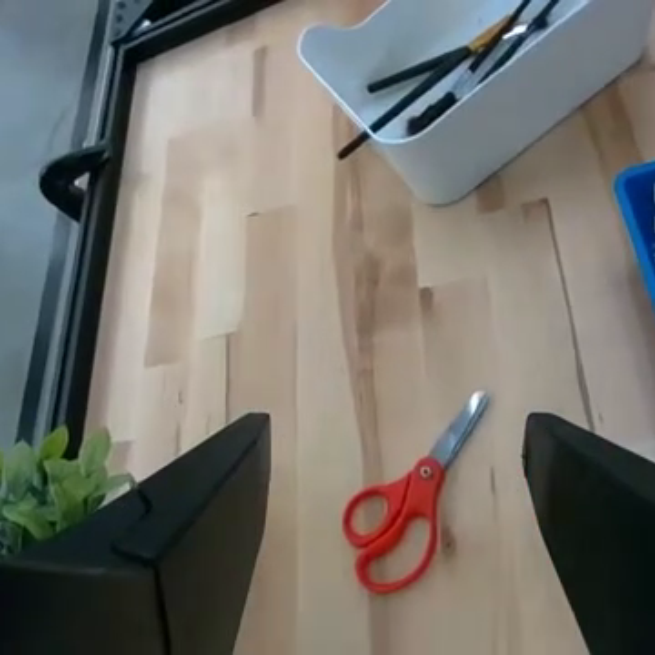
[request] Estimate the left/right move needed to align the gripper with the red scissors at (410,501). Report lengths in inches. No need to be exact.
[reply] 1 in to the right, approximately.
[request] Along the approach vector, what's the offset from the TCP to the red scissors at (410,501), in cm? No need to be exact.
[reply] The red scissors at (410,501) is 18 cm ahead.
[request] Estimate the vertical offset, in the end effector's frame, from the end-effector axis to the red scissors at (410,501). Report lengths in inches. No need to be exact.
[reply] It's 6 in down.
